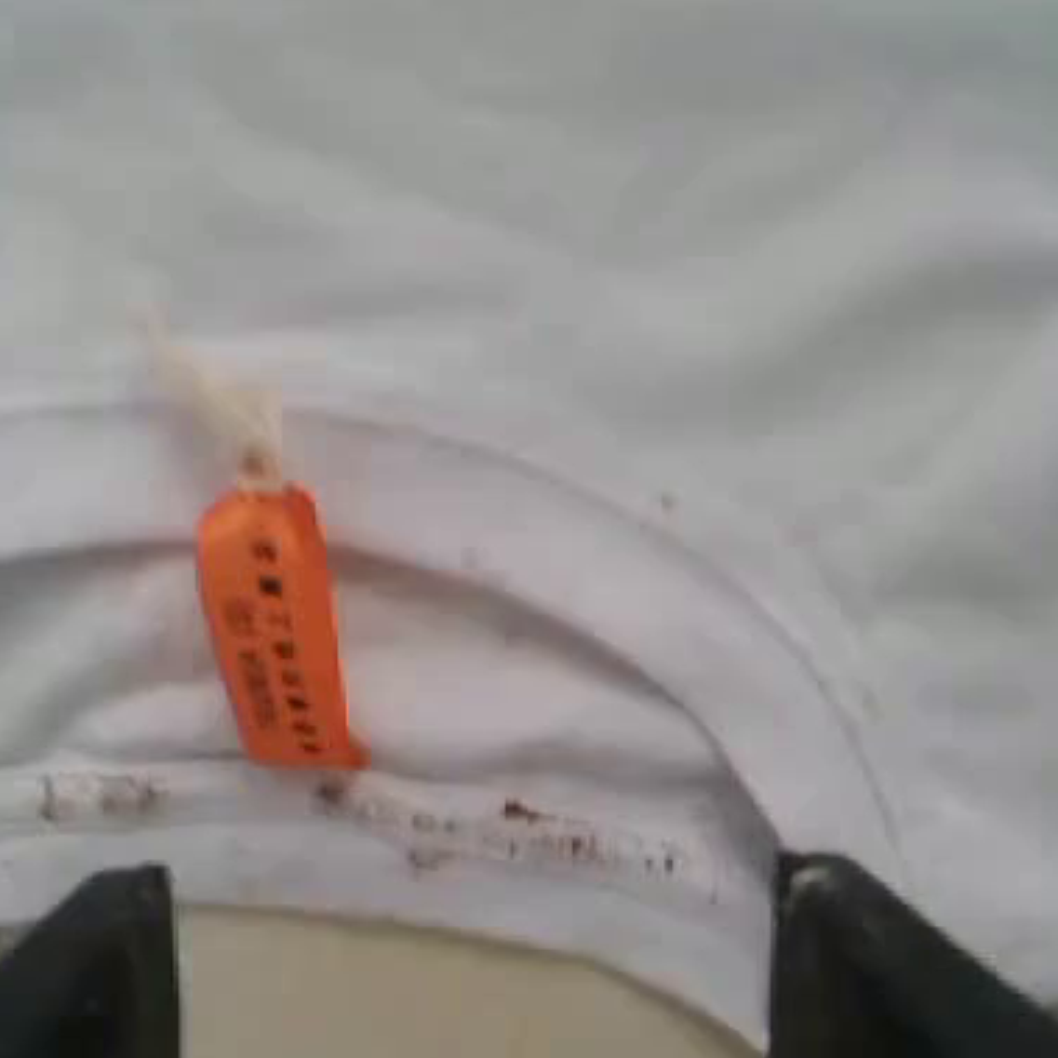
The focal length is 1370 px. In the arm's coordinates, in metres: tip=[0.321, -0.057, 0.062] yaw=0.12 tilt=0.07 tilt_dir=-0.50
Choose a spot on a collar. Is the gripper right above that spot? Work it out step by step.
Collar: pixel (406, 824)
Spot straight below the gripper: (436, 602)
Offset right in the image ~ -0.005 m
Offset up in the image ~ -0.035 m
Image right, in the arm's axes = (cos(yaw), sin(yaw)) = (cos(0.12), sin(0.12)) = (0.993, 0.120)
Image up, in the arm's axes = (-sin(yaw), cos(yaw)) = (-0.120, 0.993)
Move = offset right * image right + offset up * image up = -0.005 * (0.993, 0.120) + (-0.035) * (-0.120, 0.993) = (-0.001, -0.035) m
New position = tip + move = (0.321, -0.057) + (-0.001, -0.035) = (0.320, -0.092) m
Length of the move = sqrt((-0.001)**2 + (-0.035)**2) = 0.035 m
Lined up (within 0.02 m)? 0.035 >= 0.02, so no
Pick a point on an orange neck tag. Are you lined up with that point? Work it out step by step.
Orange neck tag: pixel (283, 629)
Spot straight below the gripper: (436, 602)
Offset right in the image ~ -0.021 m
Offset up in the image ~ 0.004 m
Image right, in the arm's axes = (cos(yaw), sin(yaw)) = (cos(0.12), sin(0.12)) = (0.993, 0.120)
Image up, in the arm's axes = (-sin(yaw), cos(yaw)) = (-0.120, 0.993)
Move = offset right * image right + offset up * image up = -0.021 * (0.993, 0.120) + 0.004 * (-0.120, 0.993) = (-0.021, 0.001) m
New position = tip + move = (0.321, -0.057) + (-0.021, 0.001) = (0.300, -0.056) m
Length of the move = sqrt((-0.021)**2 + 0.001**2) = 0.021 m
Lined up (within 0.02 m)? 0.021 >= 0.02, so no
